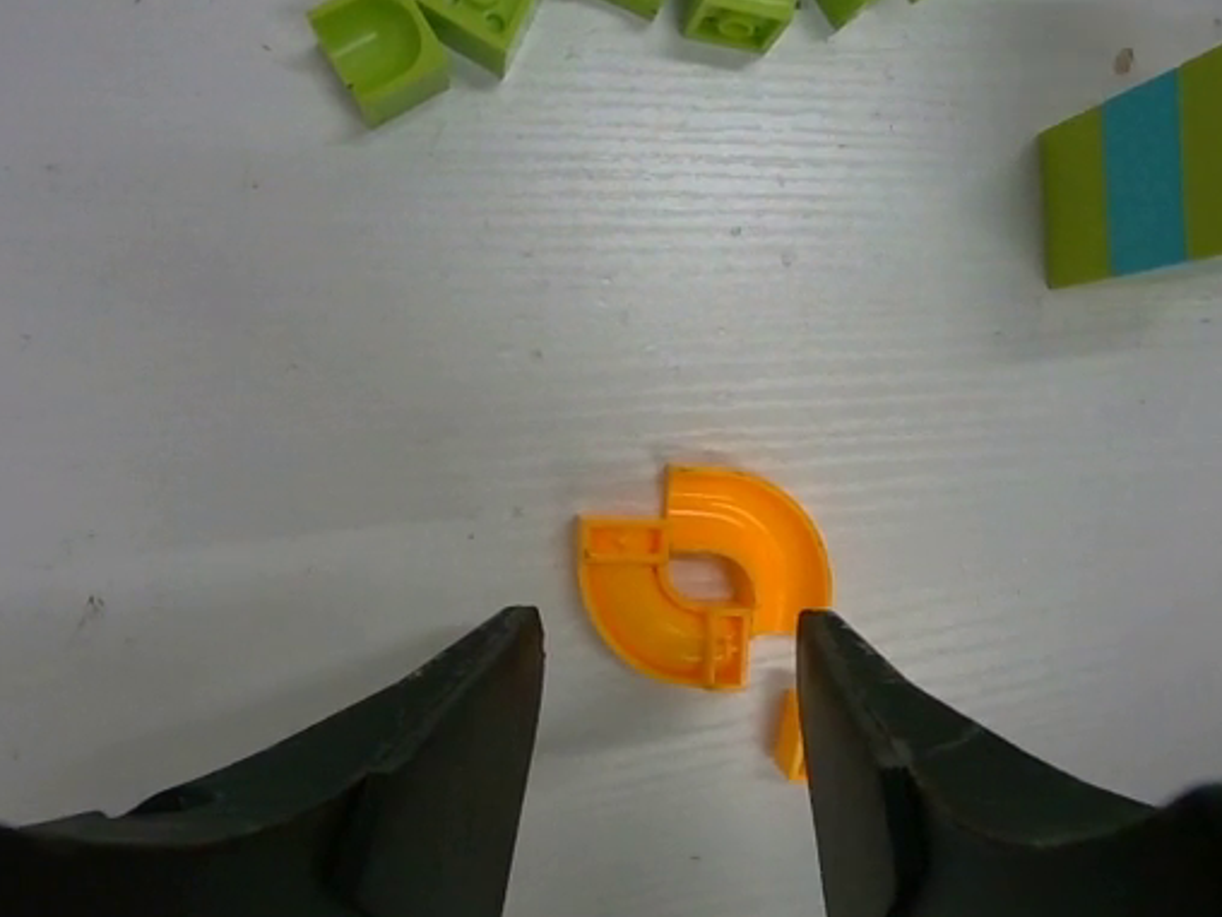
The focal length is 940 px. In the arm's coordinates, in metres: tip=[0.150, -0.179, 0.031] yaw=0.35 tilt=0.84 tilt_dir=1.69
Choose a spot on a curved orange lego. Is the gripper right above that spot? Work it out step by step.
Curved orange lego: at (730, 516)
Where the gripper would land: (652, 602)
Offset right in the picture: about 0.014 m
Offset up in the picture: about 0.016 m
Picture right, in the arm's axes = (cos(yaw), sin(yaw)) = (cos(0.35), sin(0.35)) = (0.939, 0.343)
Picture up, in the arm's axes = (-sin(yaw), cos(yaw)) = (-0.343, 0.939)
Move = offset right * picture right + offset up * picture up = 0.014 * (0.939, 0.343) + 0.016 * (-0.343, 0.939) = (0.008, 0.020) m
Goal = tip + move = (0.150, -0.179) + (0.008, 0.020) = (0.158, -0.159) m
Distance to move = sqrt(0.008^2 + 0.020^2) = 0.022 m
Lined up (within 0.02 m)? 0.022 >= 0.02, so no
